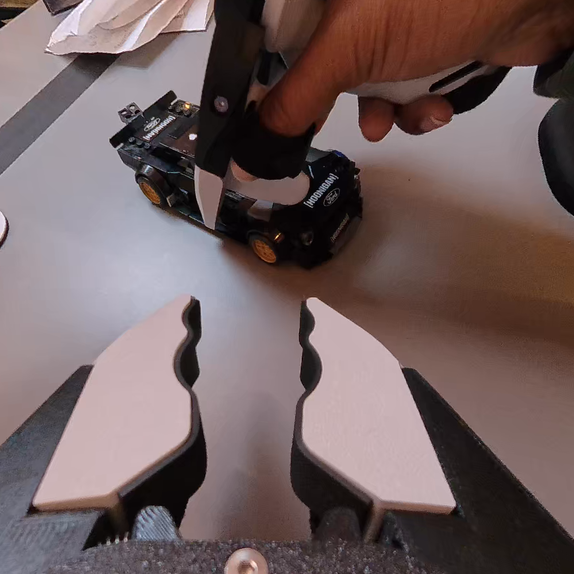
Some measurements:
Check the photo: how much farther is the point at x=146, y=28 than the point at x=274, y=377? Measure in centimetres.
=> 17.4 centimeters.
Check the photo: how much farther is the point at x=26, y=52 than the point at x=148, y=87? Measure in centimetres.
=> 5.4 centimeters.
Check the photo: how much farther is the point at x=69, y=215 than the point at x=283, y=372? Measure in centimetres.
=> 7.1 centimeters.
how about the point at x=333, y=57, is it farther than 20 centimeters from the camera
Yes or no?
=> No.
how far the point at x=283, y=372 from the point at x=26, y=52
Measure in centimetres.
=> 46.0 centimeters.
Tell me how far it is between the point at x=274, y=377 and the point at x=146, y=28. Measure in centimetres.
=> 36.1 centimeters.
